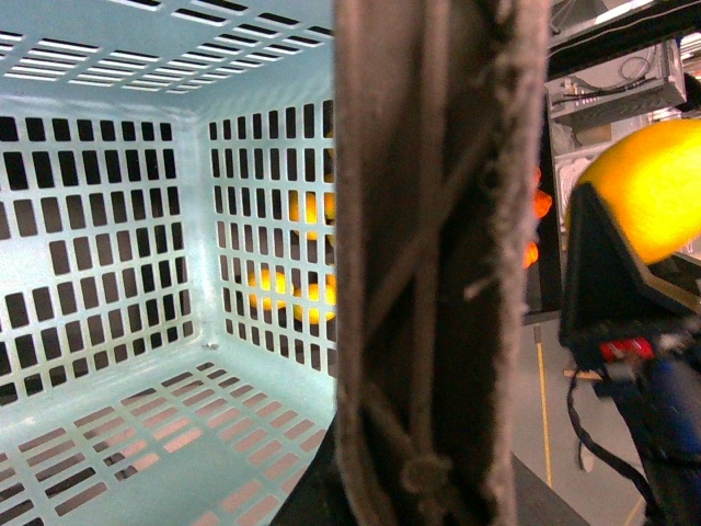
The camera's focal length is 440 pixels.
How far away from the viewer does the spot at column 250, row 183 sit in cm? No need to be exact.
31cm
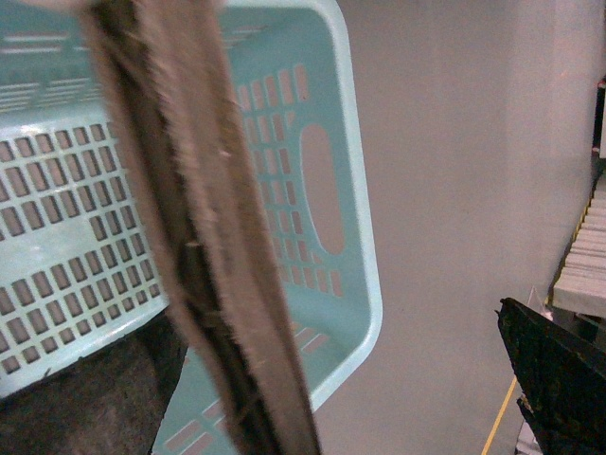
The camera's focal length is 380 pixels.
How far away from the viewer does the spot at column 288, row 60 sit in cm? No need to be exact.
27cm
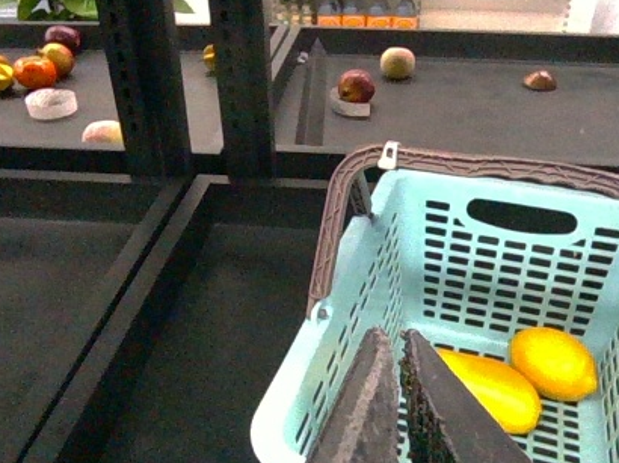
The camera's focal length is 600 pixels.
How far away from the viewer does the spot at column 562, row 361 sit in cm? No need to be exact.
55cm
